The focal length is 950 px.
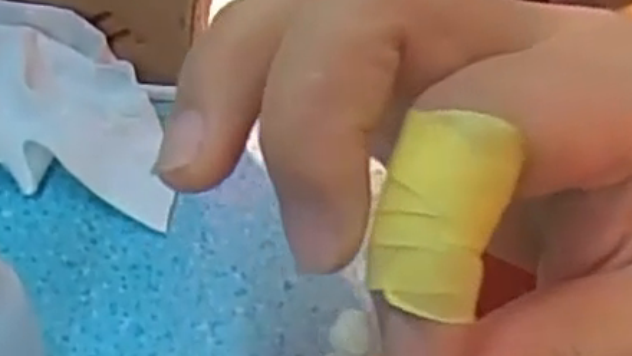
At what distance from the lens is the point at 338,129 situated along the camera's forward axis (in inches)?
5.44

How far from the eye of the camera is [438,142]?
0.14 m

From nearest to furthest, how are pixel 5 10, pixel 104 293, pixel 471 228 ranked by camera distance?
pixel 471 228 < pixel 104 293 < pixel 5 10

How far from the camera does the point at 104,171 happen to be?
0.27 m

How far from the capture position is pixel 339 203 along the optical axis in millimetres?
140

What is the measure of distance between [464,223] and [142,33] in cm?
18.5

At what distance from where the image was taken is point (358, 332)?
139mm

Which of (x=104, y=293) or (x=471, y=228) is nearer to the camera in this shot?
(x=471, y=228)

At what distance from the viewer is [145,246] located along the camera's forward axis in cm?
26.7

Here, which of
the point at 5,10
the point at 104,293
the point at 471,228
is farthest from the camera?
the point at 5,10

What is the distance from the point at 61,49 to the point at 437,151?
192 millimetres

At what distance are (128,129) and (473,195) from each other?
0.17 metres

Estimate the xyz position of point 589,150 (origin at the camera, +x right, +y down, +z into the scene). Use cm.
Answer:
(4.0, -0.4, 14.5)

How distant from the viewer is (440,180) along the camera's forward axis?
0.445ft

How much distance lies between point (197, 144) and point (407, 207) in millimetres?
34

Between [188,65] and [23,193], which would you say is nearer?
[188,65]

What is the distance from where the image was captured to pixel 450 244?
134 mm

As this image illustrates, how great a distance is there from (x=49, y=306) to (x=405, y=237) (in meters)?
0.14

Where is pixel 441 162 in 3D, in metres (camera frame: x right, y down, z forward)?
(0.017, -0.002, 0.136)

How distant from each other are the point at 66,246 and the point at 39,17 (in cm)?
7.6

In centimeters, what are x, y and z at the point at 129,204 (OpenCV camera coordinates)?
(-5.3, 0.8, 26.8)

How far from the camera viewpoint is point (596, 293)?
164mm

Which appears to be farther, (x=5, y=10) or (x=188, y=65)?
(x=5, y=10)
